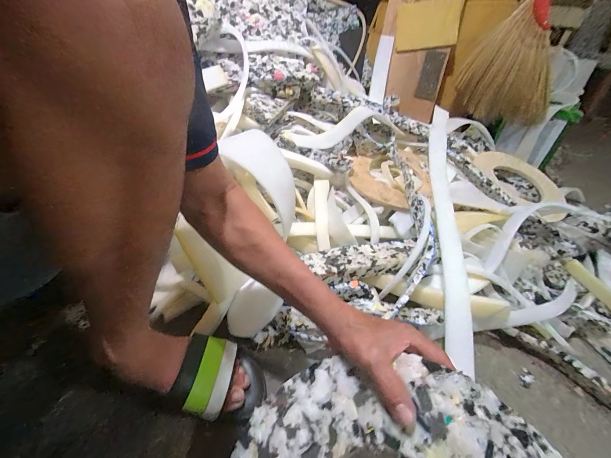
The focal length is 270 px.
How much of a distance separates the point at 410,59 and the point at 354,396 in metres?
1.145

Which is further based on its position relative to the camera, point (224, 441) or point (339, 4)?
point (339, 4)

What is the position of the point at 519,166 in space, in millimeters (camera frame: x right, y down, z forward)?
(826, -244, 1033)

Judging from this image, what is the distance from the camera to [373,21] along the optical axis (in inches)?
43.21

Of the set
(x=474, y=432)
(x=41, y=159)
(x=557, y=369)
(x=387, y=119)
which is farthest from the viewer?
(x=387, y=119)

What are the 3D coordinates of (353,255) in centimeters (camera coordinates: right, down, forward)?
(9.8, 5.6, 55.2)

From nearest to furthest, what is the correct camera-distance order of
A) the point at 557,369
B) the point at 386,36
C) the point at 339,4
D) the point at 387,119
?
the point at 557,369 < the point at 387,119 < the point at 386,36 < the point at 339,4

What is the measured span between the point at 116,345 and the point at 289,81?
76.7 cm

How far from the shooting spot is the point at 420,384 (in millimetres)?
250

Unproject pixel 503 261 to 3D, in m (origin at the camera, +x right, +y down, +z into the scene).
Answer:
(0.440, 0.072, 0.594)

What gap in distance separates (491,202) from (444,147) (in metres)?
0.218

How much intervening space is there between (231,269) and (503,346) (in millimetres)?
540

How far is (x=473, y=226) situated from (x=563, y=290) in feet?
0.741

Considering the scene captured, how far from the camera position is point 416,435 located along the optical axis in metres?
0.230

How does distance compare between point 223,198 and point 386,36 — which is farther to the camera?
point 386,36

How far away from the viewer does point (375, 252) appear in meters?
0.573

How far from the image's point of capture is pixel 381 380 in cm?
24.5

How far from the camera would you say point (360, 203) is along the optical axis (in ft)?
2.219

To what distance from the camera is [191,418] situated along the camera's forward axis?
366 millimetres

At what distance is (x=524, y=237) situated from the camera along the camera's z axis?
2.540 ft

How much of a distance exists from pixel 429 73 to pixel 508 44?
0.237 metres

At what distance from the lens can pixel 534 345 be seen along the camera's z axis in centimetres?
50.0

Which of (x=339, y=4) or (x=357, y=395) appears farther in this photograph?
(x=339, y=4)
